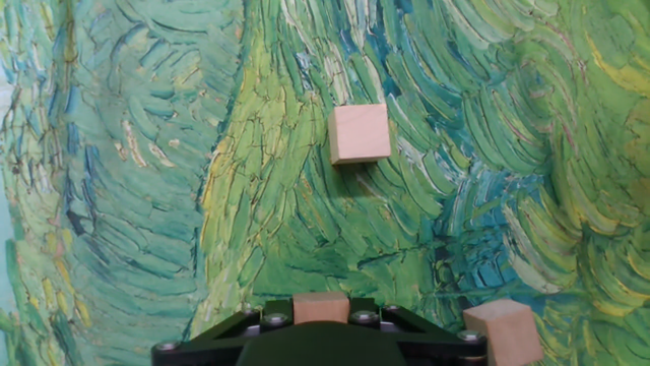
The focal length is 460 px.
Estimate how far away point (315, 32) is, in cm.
28.6
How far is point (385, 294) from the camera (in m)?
0.280
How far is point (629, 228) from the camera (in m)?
0.306
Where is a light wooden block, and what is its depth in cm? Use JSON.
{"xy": [360, 136], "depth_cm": 25.5}
